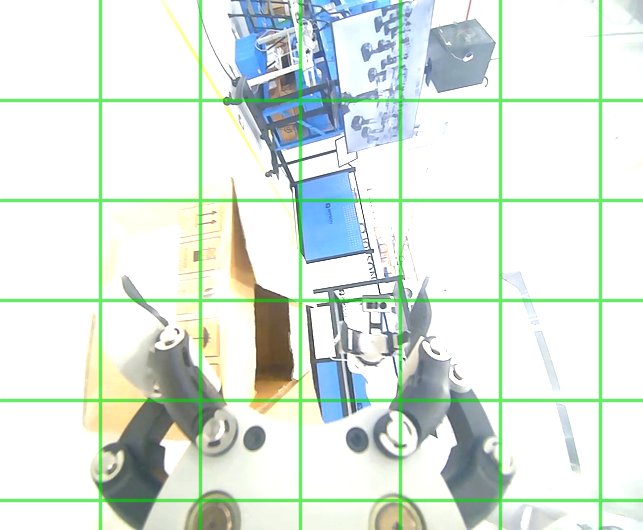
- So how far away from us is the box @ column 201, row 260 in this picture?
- Approximately 0.23 metres
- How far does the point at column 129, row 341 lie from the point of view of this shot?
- Approximately 0.08 metres
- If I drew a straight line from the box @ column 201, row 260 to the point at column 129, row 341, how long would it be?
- Approximately 0.16 metres
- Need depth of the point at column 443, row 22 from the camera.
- Approximately 3.33 metres
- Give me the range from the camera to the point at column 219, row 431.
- Approximately 0.06 metres
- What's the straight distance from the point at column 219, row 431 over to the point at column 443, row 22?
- Approximately 5.44 metres
